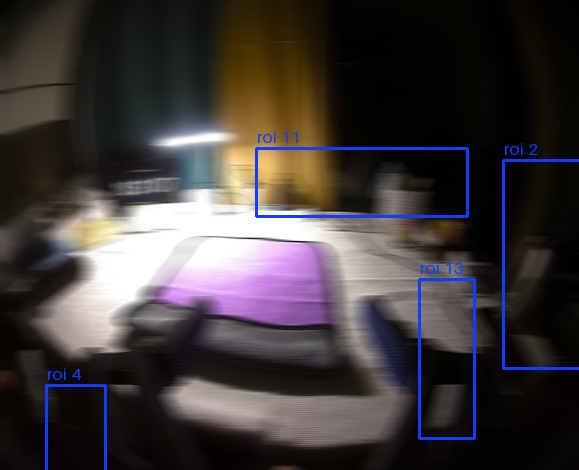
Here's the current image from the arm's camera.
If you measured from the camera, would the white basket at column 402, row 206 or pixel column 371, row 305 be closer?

pixel column 371, row 305

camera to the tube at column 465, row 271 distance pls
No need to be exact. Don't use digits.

three hundred thirty-nine millimetres

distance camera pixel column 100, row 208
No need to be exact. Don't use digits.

four hundred twenty-six millimetres

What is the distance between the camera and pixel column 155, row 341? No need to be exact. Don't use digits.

sixty-eight millimetres

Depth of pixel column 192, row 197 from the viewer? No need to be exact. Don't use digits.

five hundred eighty-four millimetres

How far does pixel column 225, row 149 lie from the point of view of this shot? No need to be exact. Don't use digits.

five hundred ninety-seven millimetres

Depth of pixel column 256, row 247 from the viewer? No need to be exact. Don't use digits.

four hundred sixty-seven millimetres

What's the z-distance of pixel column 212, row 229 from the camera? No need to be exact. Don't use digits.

five hundred thirty-seven millimetres

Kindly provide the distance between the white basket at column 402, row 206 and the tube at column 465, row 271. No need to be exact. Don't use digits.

two hundred forty-four millimetres

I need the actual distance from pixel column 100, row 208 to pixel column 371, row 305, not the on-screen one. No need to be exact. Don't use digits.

six hundred twenty-six millimetres

